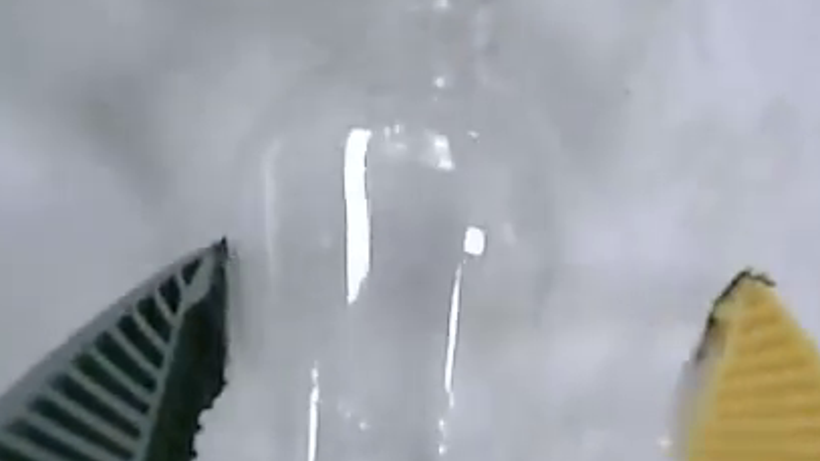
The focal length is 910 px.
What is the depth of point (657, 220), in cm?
14.3
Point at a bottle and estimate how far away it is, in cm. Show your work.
Location: (393, 244)
Edge pixels: (242, 283), (542, 296)
Apparent size = √((542 − 242)² + (296 − 283)²) = 300 px
Physical size ≈ 4.9 cm
Distance from the camera = focal length × physical size ÷ apparent size = 910 × 4.9 ÷ 300 = 14.9 cm
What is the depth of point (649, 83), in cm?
13.4
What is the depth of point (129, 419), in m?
0.095
